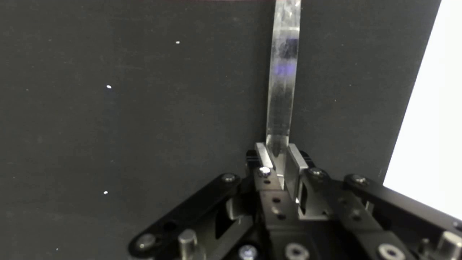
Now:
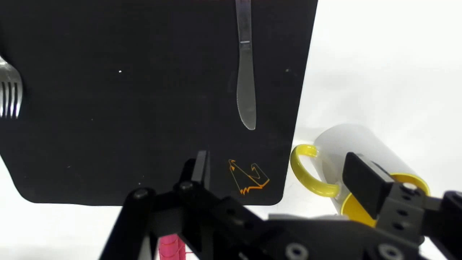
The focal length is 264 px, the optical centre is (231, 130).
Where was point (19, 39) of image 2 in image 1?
out of view
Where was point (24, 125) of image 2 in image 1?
out of view
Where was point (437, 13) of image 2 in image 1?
out of view
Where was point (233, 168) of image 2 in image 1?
out of view
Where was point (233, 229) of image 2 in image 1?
on the gripper
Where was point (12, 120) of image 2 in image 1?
out of view
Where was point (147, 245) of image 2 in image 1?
on the gripper
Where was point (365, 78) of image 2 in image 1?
hidden
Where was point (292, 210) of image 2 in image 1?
out of view
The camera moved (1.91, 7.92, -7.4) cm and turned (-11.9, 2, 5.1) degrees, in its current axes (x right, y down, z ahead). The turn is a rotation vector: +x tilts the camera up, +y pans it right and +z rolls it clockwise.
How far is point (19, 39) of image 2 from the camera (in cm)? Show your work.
In image 1: out of view, so can't triangulate
Depth by eye: about 26.6 cm
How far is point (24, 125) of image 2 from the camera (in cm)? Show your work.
In image 1: out of view, so can't triangulate
Depth by eye: about 31.6 cm
